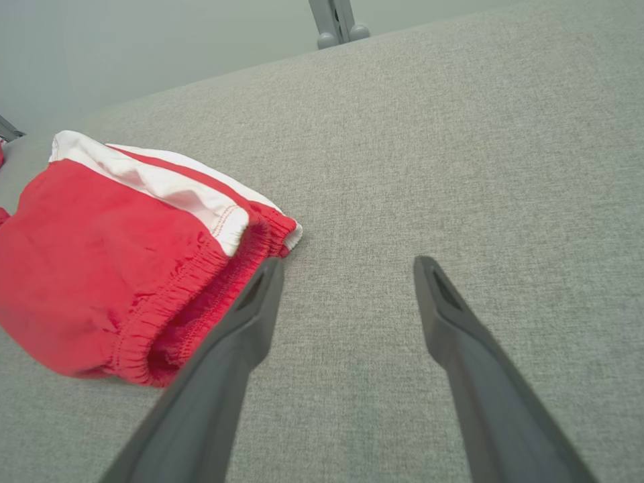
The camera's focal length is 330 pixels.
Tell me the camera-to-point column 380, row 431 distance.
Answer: around 14.6 cm
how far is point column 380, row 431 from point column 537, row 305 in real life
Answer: around 9.3 cm
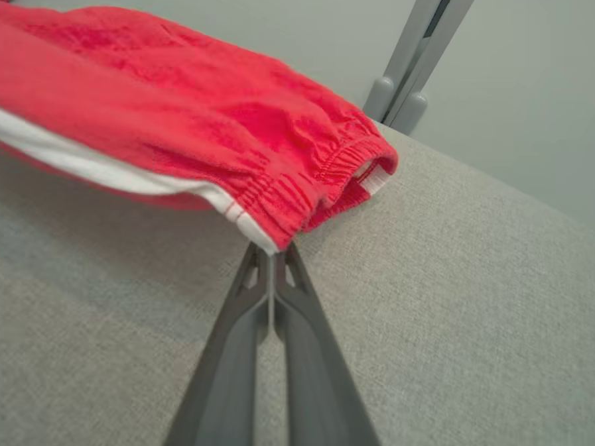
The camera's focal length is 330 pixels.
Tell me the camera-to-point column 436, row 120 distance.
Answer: around 65.9 cm
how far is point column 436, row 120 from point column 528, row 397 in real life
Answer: around 56.2 cm
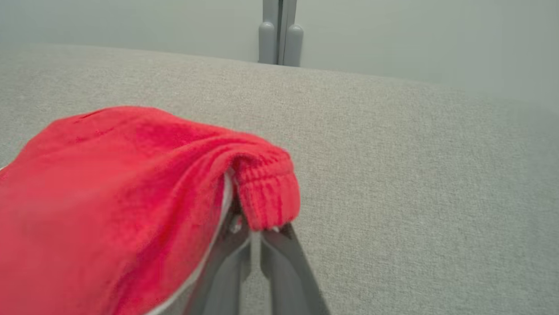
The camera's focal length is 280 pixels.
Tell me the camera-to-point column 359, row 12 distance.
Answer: around 65.8 cm
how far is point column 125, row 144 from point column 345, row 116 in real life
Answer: around 25.9 cm
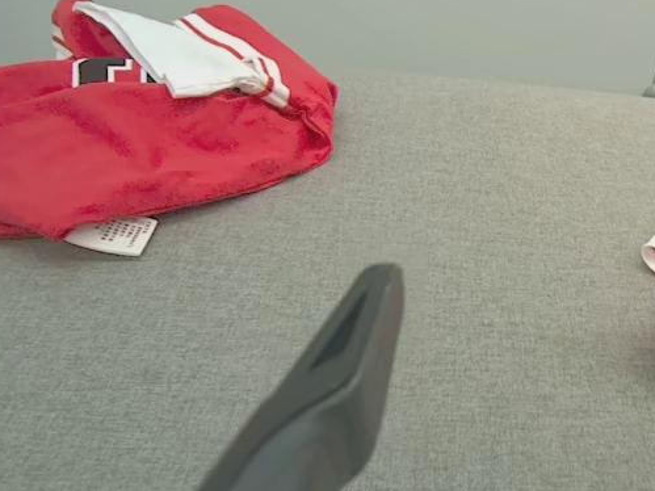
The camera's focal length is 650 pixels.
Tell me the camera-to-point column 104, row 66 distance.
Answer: around 40.1 cm
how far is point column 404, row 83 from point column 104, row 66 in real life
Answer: around 20.2 cm
